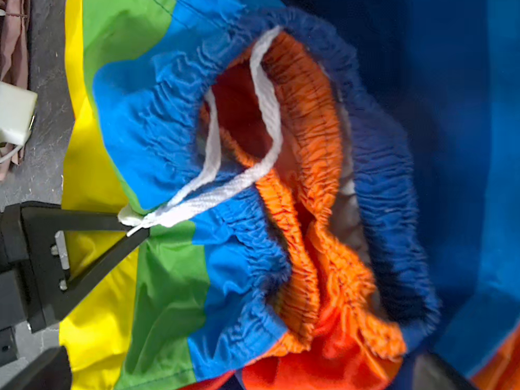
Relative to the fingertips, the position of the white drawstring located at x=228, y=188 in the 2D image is higher.
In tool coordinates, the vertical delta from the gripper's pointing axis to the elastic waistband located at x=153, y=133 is 39 millimeters up.
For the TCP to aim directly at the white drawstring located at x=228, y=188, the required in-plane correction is 5 millimeters to the left and 23 millimeters up.
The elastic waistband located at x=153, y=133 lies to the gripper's left.
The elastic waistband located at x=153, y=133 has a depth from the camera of 127 millimeters.
